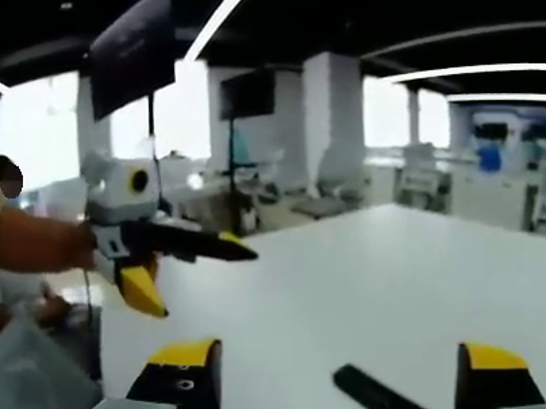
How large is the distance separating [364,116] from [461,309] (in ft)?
14.30

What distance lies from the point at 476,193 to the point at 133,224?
2844 millimetres

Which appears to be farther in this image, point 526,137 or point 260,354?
point 526,137

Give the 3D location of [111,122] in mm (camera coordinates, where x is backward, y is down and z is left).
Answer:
(-3330, -1073, 2248)

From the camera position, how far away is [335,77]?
12.949 ft

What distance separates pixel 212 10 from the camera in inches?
107.52

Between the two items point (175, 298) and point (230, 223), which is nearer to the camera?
point (175, 298)

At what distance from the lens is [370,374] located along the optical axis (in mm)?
324

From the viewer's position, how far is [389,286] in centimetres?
54.6

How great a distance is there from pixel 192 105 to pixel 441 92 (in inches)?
170.24

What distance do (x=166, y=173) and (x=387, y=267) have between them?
2.49 m

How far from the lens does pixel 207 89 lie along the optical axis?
391.9 centimetres

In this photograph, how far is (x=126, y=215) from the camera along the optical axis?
0.27 m

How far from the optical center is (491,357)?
69 mm

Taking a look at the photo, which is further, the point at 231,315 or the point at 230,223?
the point at 230,223

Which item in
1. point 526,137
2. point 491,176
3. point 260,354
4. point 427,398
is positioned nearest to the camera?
point 427,398

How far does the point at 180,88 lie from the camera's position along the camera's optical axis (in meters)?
3.73

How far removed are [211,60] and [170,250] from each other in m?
4.32

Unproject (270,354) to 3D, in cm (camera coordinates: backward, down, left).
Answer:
(-39.7, 22.8, 1.3)

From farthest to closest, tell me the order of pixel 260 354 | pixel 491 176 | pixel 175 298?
1. pixel 491 176
2. pixel 175 298
3. pixel 260 354

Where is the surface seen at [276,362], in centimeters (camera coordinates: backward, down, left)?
(-37.8, 23.2, 0.5)

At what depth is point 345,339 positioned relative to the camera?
1.346ft

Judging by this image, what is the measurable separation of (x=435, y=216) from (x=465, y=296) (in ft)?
2.06
